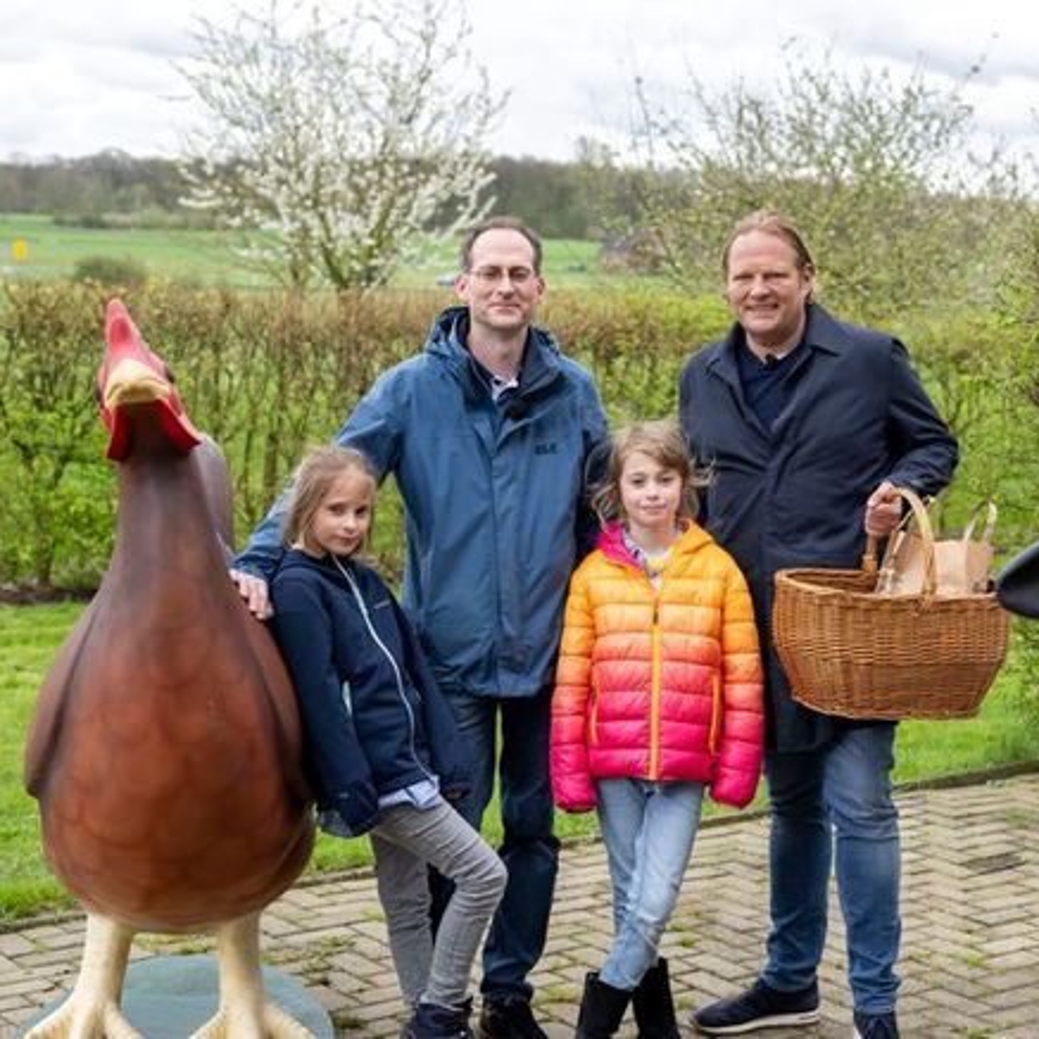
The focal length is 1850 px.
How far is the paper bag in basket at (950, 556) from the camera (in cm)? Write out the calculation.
Endpoints: (886, 552), (994, 551)
Real size ≈ 27.9 cm
Apparent size = √((994 − 886)² + (552 − 551)²) = 108 px
Distance = focal length × real size ÷ apparent size = 1850 × 27.9 ÷ 108 = 477.9 cm
